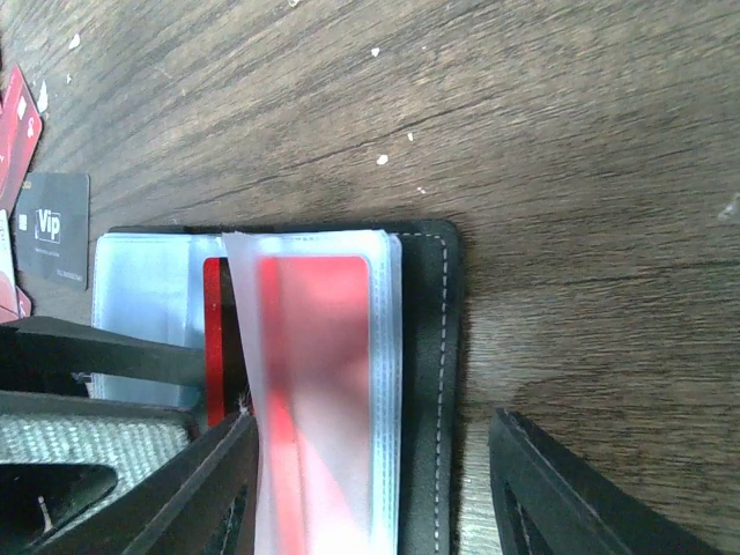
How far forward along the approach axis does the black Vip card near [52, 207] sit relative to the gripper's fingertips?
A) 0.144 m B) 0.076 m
A)

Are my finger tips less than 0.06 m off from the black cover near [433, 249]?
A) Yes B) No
A)

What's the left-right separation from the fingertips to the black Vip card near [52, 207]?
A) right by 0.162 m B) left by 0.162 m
B)

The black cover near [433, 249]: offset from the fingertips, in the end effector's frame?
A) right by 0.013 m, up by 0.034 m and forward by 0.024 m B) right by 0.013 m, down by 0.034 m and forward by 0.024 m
A)

